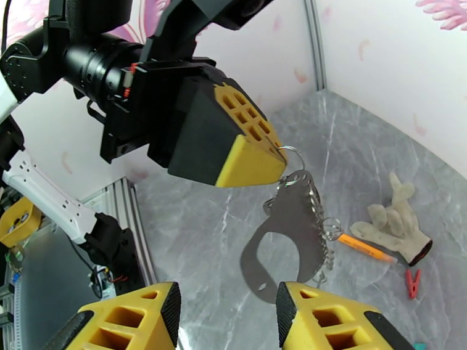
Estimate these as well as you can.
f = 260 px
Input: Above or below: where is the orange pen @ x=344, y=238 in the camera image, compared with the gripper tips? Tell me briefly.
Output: In the camera image, the orange pen @ x=344, y=238 is above the gripper tips.
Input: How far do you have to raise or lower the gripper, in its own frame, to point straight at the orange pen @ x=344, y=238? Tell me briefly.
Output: You'd move 9.0 inches down.
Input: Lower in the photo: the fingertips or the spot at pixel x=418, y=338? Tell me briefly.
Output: In the photo, the spot at pixel x=418, y=338 appears lower than the fingertips.
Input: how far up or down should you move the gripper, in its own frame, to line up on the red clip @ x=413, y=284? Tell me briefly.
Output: Shift 9.3 inches down to line up.
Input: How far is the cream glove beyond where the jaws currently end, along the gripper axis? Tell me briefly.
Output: 9.0 inches.
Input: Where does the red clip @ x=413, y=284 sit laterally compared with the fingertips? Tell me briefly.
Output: 12.2 inches to the right, approximately.
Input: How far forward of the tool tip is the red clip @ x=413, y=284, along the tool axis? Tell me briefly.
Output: 4.8 inches forward.
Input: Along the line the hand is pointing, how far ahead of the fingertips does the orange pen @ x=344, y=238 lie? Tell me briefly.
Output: 10.1 inches.
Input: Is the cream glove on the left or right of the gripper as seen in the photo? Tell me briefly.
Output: Right, as far as I can tell.
